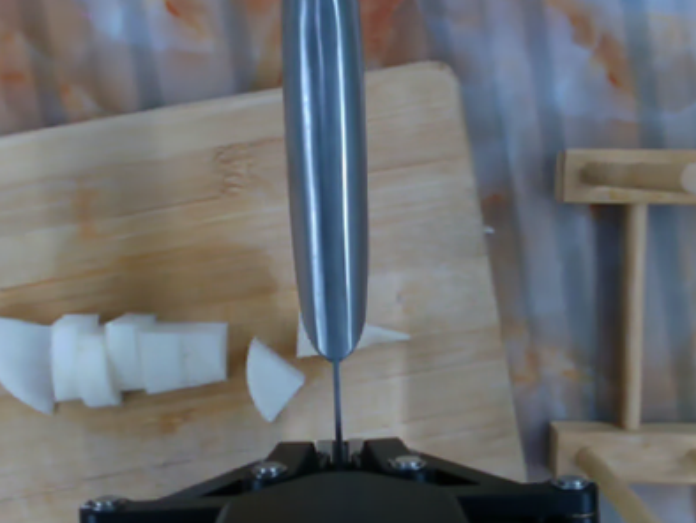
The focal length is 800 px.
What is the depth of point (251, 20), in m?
0.327
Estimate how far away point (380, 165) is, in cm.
31.4
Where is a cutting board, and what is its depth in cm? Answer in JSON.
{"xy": [113, 216], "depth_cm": 31.5}
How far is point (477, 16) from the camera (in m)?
0.327
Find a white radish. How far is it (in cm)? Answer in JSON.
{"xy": [274, 378], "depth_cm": 30.3}
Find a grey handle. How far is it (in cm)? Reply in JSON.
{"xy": [325, 119], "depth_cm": 16.3}
